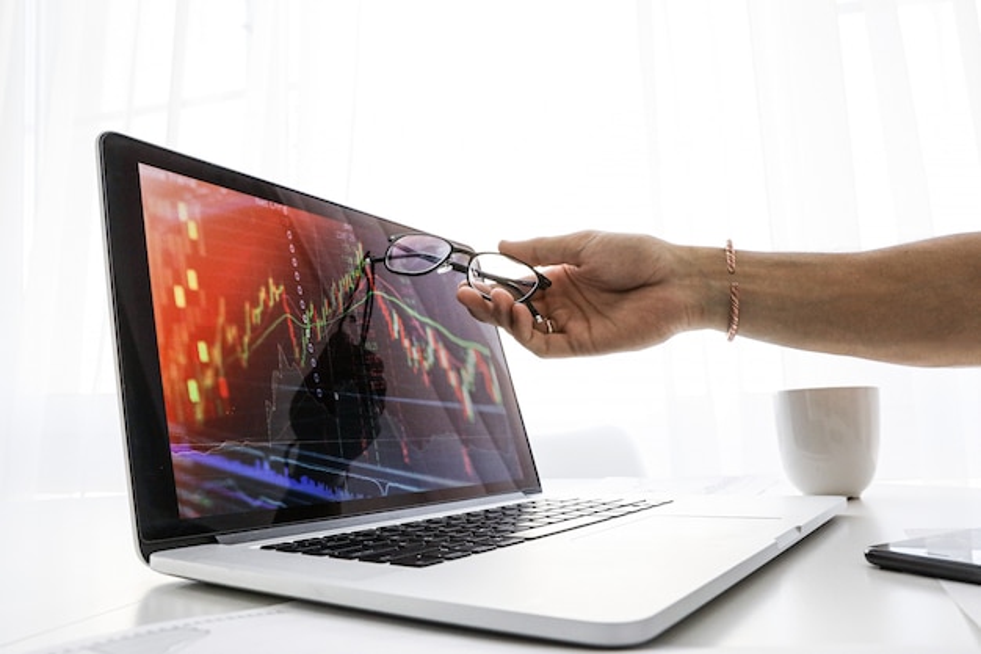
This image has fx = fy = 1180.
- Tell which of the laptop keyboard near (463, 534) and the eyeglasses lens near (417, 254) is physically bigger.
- It'd be the laptop keyboard.
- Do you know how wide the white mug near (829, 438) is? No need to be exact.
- Probably around 3 inches.
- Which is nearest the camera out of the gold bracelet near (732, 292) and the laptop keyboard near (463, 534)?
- The laptop keyboard is nearer the lens.
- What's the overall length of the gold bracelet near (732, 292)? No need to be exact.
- I'd put the gold bracelet near (732, 292) at 3 inches.
